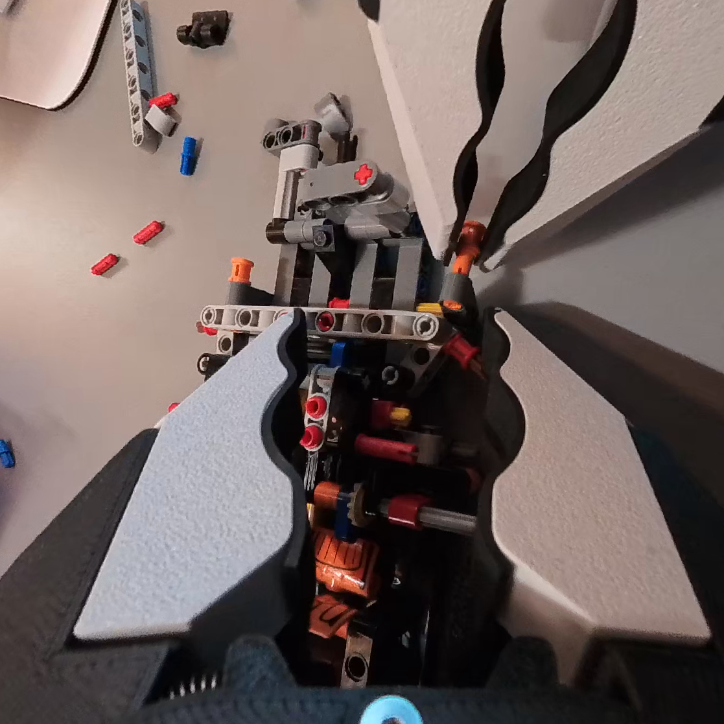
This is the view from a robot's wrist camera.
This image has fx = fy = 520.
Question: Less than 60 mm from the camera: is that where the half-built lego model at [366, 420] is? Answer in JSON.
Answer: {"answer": false}

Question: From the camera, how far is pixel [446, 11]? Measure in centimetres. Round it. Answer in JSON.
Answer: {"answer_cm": 9}

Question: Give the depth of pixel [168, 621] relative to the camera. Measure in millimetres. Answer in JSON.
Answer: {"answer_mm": 64}

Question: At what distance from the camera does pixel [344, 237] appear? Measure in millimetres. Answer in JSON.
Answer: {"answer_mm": 158}

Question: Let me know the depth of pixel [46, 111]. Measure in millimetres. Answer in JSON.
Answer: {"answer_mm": 314}

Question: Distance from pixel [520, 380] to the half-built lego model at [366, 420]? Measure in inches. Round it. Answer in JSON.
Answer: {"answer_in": 2}

